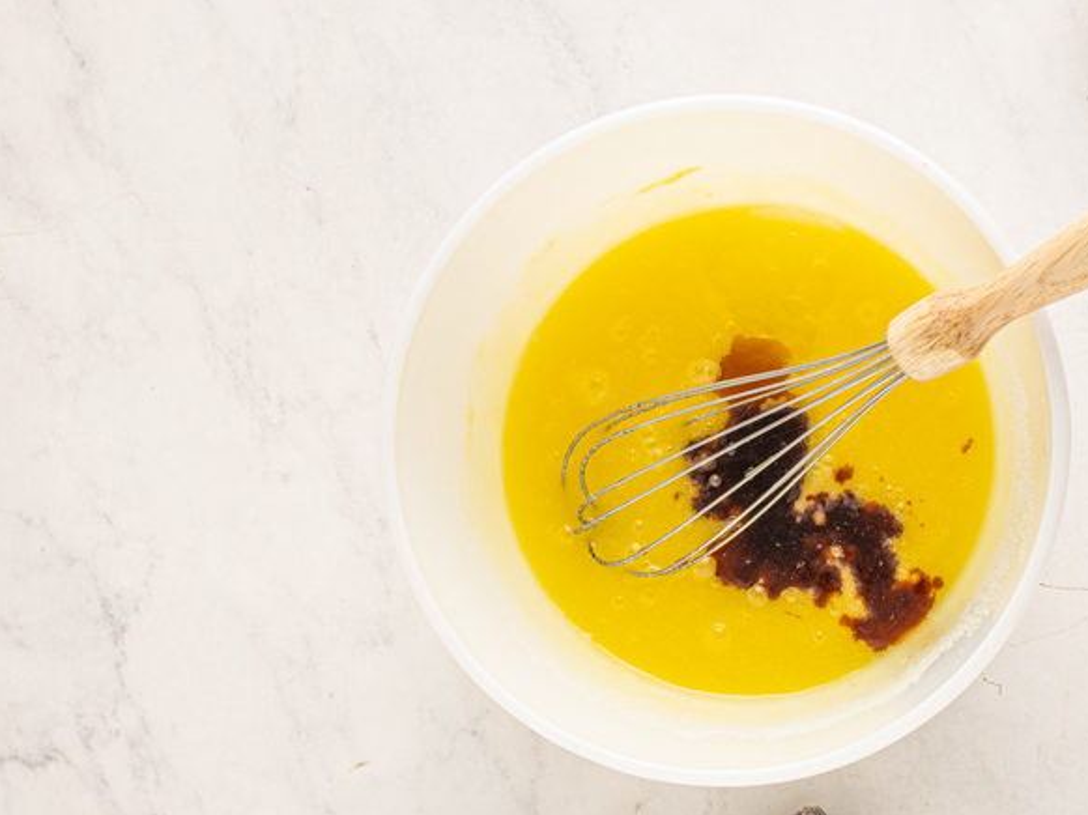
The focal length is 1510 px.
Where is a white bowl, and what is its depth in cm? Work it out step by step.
Position in the image: (486, 356)
Edges: (660, 103), (722, 782)
Size in the image = √((722 - 660)² + (782 - 103)²) = 682 px
Actual size ≈ 26.5 cm
Distance from the camera = focal length × actual size / size in the image = 1510 × 26.5 / 682 = 58.7 cm
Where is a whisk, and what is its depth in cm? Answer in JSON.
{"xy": [885, 365], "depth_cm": 58.0}
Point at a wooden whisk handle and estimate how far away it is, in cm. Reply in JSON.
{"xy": [1081, 257], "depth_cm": 45.3}
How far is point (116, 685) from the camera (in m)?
0.634
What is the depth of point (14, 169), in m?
0.640
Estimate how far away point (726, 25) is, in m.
0.620
